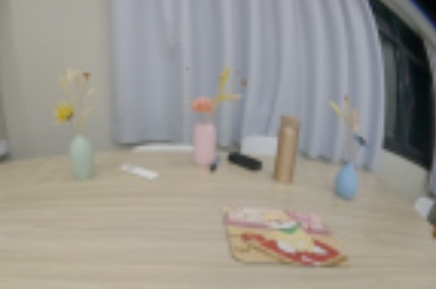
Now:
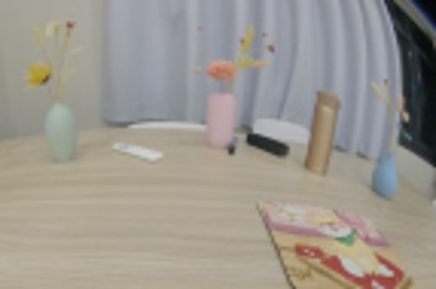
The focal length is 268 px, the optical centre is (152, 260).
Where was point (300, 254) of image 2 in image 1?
[244, 238]
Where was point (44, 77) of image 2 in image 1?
[68, 115]
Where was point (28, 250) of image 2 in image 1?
[67, 239]
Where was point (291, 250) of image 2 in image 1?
[238, 236]
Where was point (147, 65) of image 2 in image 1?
[149, 92]
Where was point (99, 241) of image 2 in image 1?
[113, 233]
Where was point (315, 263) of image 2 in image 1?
[255, 244]
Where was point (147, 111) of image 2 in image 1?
[150, 132]
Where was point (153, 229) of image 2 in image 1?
[148, 226]
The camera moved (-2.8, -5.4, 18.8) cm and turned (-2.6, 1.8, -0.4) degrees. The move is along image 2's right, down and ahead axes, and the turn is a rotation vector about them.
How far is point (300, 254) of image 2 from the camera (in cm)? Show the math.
Match in image 1: (244, 238)
Lens distortion: too large to triangulate
Depth by eye ≈ 30.1 cm
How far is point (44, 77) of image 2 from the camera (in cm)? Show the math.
Match in image 1: (68, 115)
Lens distortion: too large to triangulate
Depth by eye ≈ 41.5 cm
